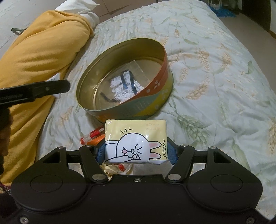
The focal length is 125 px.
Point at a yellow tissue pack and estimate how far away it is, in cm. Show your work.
Location: (136, 140)
Opposite edges: (105, 142), (167, 142)
Size in the image = 167 - 105 = 62 px
Real size ~ 6.1 cm
Depth = focal length * real size / size in the image = 125 * 6.1 / 62 = 12.3 cm
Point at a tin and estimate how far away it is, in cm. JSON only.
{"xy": [124, 81], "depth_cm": 30.8}
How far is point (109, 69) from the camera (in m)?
0.344
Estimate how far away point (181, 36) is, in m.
0.302
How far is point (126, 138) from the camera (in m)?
0.119
